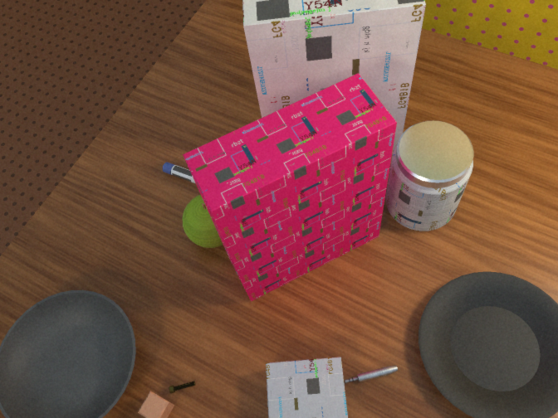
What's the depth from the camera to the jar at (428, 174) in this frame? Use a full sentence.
The jar at (428, 174) appears at a camera distance of 546 mm.
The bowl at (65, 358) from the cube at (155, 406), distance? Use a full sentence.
The distance separating the bowl at (65, 358) and the cube at (155, 406) is roughly 129 mm.
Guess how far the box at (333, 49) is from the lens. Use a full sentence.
The estimated depth of the box at (333, 49) from the camera is 525 mm.
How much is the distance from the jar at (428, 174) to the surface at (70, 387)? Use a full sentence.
As the crow flies, the jar at (428, 174) to the surface at (70, 387) is 440 mm.
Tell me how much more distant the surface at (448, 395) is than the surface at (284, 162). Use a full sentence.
Subtracting the depth of the surface at (284, 162) from that of the surface at (448, 395) gives 102 mm.
